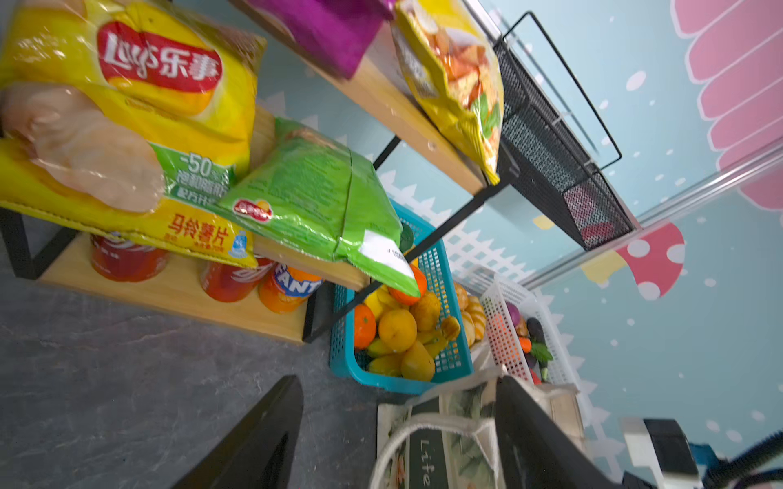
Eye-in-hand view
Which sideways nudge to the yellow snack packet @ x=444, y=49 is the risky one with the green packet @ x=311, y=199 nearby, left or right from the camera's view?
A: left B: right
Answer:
A
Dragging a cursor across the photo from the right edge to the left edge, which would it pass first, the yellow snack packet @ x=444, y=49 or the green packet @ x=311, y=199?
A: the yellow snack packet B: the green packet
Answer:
A
